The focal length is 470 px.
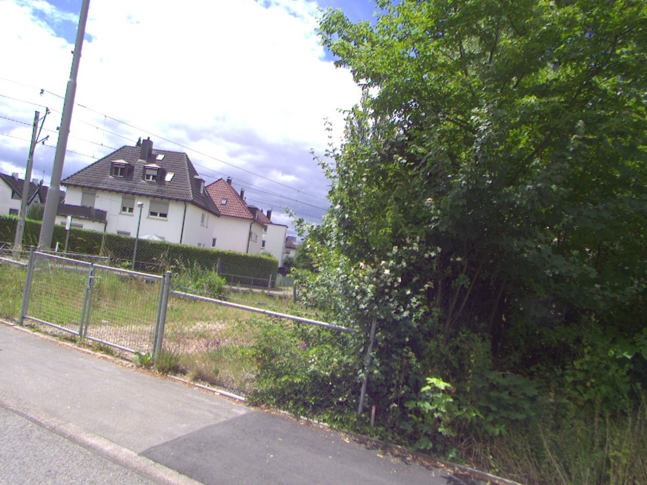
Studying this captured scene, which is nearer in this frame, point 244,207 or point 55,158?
point 55,158

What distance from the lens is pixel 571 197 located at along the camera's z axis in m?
4.78

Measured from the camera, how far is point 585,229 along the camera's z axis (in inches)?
172

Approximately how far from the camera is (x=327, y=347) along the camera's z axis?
589 centimetres

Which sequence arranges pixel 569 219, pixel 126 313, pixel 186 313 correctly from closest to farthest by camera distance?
1. pixel 569 219
2. pixel 126 313
3. pixel 186 313

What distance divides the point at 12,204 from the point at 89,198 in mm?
34692

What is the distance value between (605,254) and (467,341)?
334cm

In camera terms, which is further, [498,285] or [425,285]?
[498,285]

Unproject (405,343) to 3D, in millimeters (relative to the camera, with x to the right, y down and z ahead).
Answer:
(752, 910, 4438)

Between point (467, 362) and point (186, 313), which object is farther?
point (186, 313)

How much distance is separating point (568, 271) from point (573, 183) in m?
1.22

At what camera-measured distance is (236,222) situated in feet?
180

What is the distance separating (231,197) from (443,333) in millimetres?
53055

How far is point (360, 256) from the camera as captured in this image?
4991 mm

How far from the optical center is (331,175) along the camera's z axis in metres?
4.69

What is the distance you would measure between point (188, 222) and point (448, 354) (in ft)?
124

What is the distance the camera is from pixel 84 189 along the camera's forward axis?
39.7 metres

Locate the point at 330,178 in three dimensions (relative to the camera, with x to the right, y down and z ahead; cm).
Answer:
(6, -62, 489)

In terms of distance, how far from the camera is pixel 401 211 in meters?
4.81

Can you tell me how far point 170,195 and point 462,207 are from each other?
125 ft

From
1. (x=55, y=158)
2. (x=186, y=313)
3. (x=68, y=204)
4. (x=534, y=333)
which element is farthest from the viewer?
(x=68, y=204)

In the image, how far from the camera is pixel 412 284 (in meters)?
4.76

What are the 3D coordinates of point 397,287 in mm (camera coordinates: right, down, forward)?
(713, 430, 4658)
